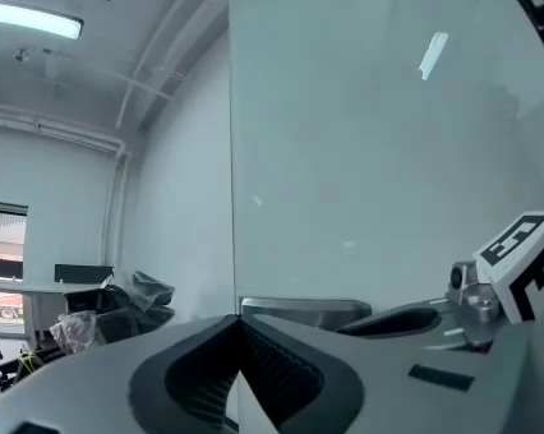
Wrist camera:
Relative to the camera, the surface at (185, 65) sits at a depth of 204 cm.
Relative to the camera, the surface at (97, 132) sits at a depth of 205 cm.
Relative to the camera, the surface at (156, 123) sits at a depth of 250 cm.
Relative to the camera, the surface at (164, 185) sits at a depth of 200 cm.
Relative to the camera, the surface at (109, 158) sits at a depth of 240 cm.
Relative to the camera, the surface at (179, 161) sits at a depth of 186 cm.
